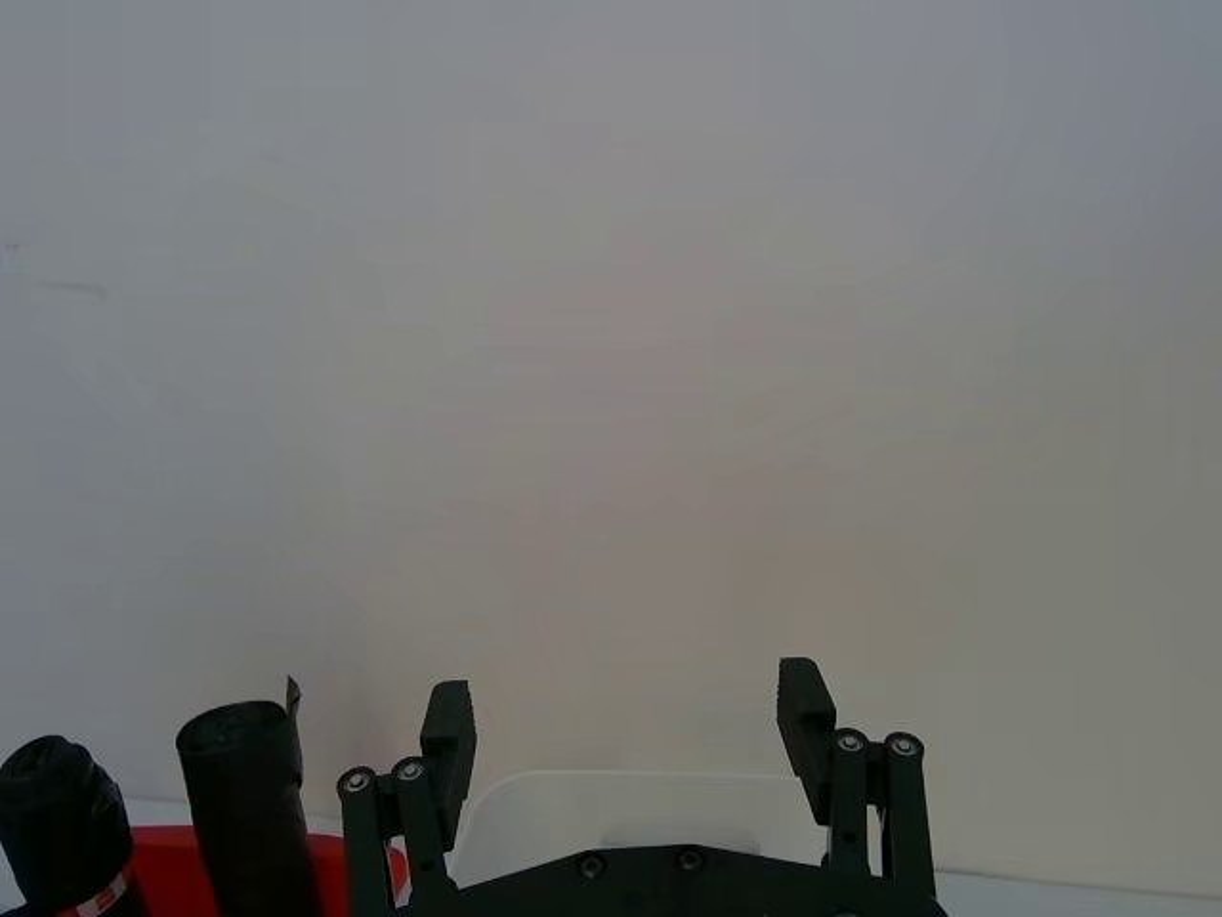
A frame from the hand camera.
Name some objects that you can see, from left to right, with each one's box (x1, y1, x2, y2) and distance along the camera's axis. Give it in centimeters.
1. black cylindrical tube: [0, 736, 147, 917], 32.0 cm
2. red plastic container: [132, 825, 407, 917], 40.5 cm
3. black cylindrical tube: [176, 701, 321, 917], 32.6 cm

